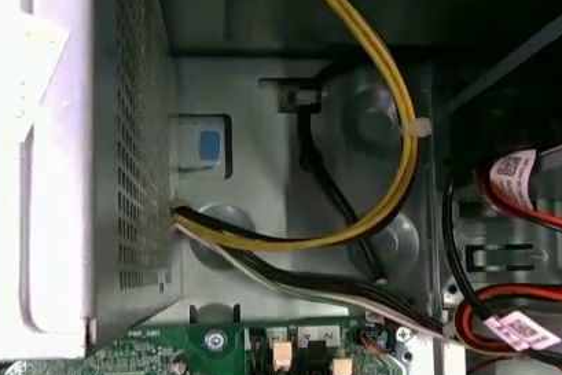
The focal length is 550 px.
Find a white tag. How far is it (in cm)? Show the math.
Location: (511, 171)
Edges: (489, 177), (529, 179)
Apparent size = sqrt((529 - 489)**2 + (179 - 177)**2) = 40 px
Actual size ~ 1.2 cm
Distance = focal length * actual size / apparent size = 550 * 1.2 / 40 = 16.5 cm
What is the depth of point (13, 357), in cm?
6.5
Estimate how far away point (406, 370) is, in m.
0.21
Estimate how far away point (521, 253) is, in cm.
22.3
